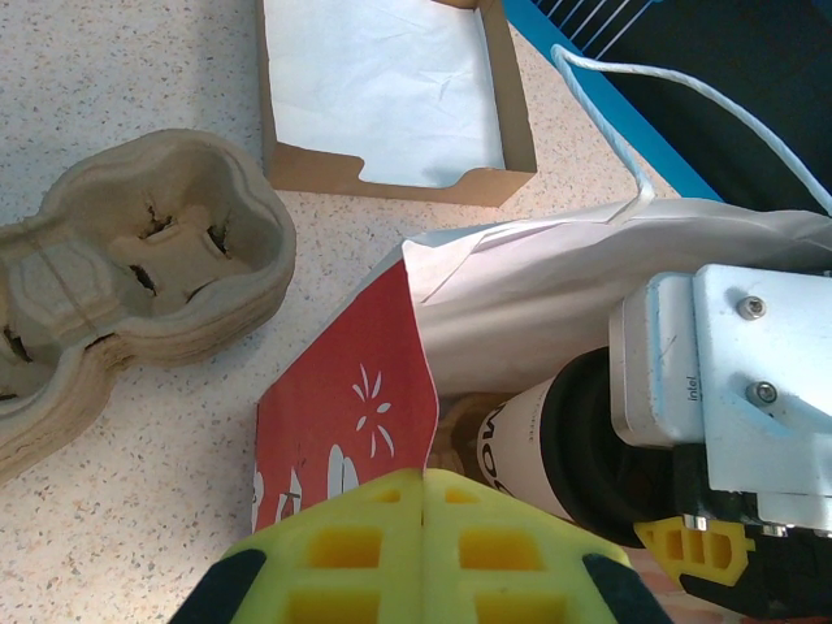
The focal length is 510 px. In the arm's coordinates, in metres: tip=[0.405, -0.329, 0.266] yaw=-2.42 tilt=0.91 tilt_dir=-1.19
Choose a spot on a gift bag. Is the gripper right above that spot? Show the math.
Gift bag: pixel (406, 347)
Going straight down, the gripper lands at: (262, 501)
Error right in the picture ≈ -0.002 m
Error up in the picture ≈ 0.030 m
Picture right, in the arm's axes = (cos(yaw), sin(yaw)) = (cos(-2.42), sin(-2.42)) = (-0.751, -0.661)
Picture up, in the arm's axes = (-sin(yaw), cos(yaw)) = (0.661, -0.751)
Move = error right · picture right + error up · picture up = -0.002 · (-0.751, -0.661) + 0.030 · (0.661, -0.751) = (0.021, -0.021) m
Goal = tip + move = (0.405, -0.329) + (0.021, -0.021) = (0.426, -0.350) m
Length of the move = √(0.021² + (-0.021)²) = 0.030 m
Lined up (within 0.02 m)? 0.030 ≥ 0.02, so no
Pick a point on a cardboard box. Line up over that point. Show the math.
Cardboard box: pixel (293, 168)
Going straight down, the gripper lands at: (262, 501)
Error right in the picture ≈ -0.009 m (as if seen from straight overhead; perspective puts the point's pixel right of the landing spot)
Error up in the picture ≈ 0.216 m
Picture right, in the arm's axes = (cos(yaw), sin(yaw)) = (cos(-2.42), sin(-2.42)) = (-0.751, -0.661)
Picture up, in the arm's axes = (-sin(yaw), cos(yaw)) = (0.661, -0.751)
Move = error right · picture right + error up · picture up = -0.009 · (-0.751, -0.661) + 0.216 · (0.661, -0.751) = (0.150, -0.156) m
Goal = tip + move = (0.405, -0.329) + (0.150, -0.156) = (0.555, -0.485) m
Length of the move = √(0.150² + (-0.156)²) = 0.216 m
Lined up to begin with (within 0.02 m)? 0.216 ≥ 0.02, so no
